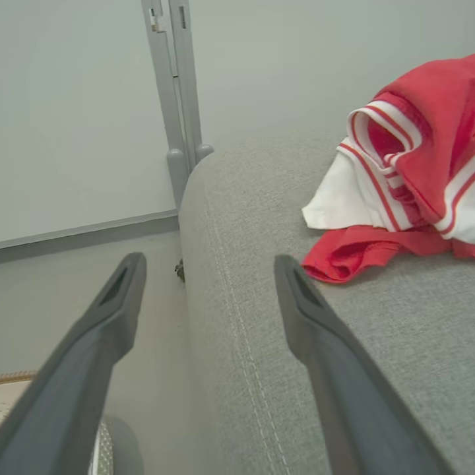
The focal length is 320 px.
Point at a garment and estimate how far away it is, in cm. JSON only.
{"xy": [427, 171], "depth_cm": 19.7}
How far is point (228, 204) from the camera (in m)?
0.352
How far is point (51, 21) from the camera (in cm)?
55.1
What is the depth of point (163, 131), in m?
0.697
